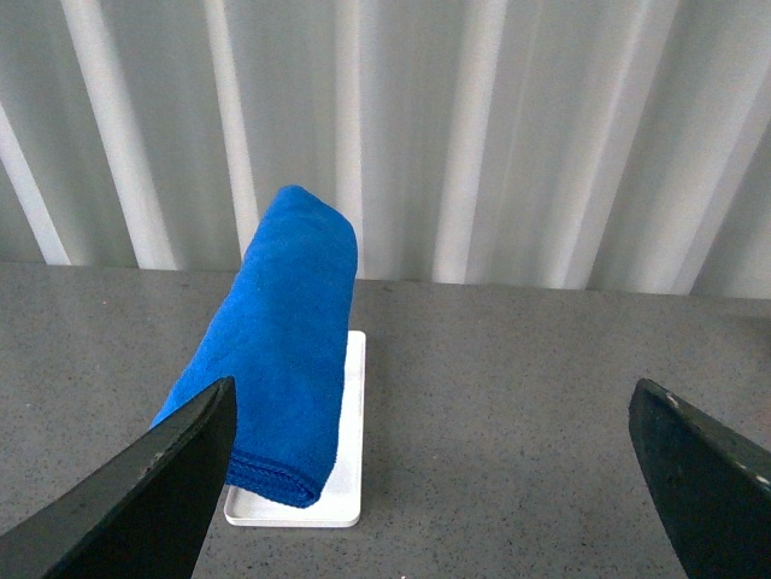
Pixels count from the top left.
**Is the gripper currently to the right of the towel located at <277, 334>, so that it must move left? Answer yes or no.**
Yes

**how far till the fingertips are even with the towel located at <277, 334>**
6.6 inches

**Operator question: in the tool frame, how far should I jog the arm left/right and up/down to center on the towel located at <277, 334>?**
2.9 inches left / 3.9 inches down

